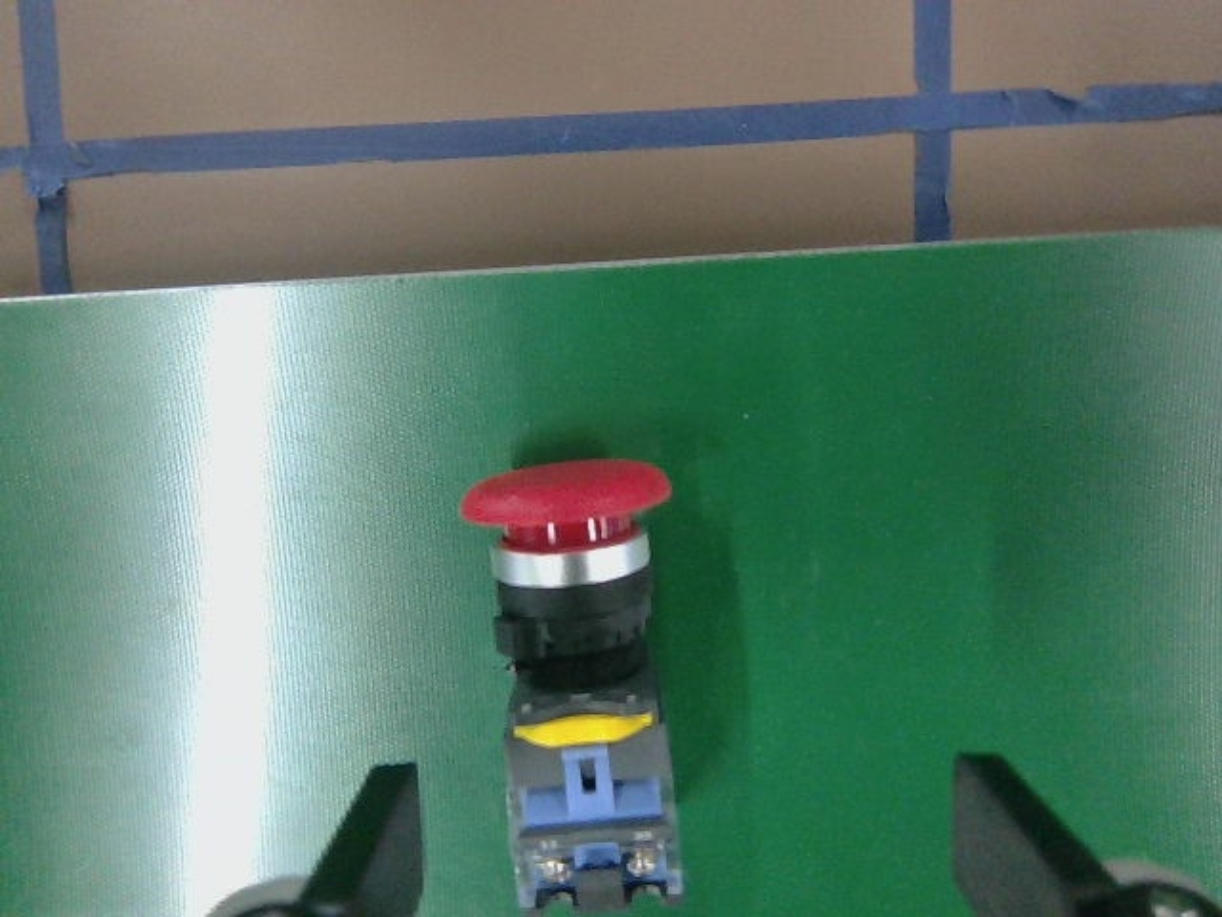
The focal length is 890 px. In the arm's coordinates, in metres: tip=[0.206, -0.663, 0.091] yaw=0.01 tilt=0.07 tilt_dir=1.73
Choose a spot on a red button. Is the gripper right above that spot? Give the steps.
Red button: at (566, 505)
Going straight down, the gripper lands at: (677, 760)
Offset right in the picture ≈ -0.021 m
Offset up in the picture ≈ 0.049 m
Picture right, in the arm's axes = (cos(yaw), sin(yaw)) = (cos(0.01), sin(0.01)) = (1.000, 0.010)
Picture up, in the arm's axes = (-sin(yaw), cos(yaw)) = (-0.010, 1.000)
Move = offset right × picture right + offset up × picture up = -0.021 × (1.000, 0.010) + 0.049 × (-0.010, 1.000) = (-0.021, 0.049) m
New position = tip + move = (0.206, -0.663) + (-0.021, 0.049) = (0.185, -0.614) m
Length of the move = √((-0.021)² + 0.049²) = 0.053 m
Lined up (within 0.02 m)? 0.053 ≥ 0.02, so no
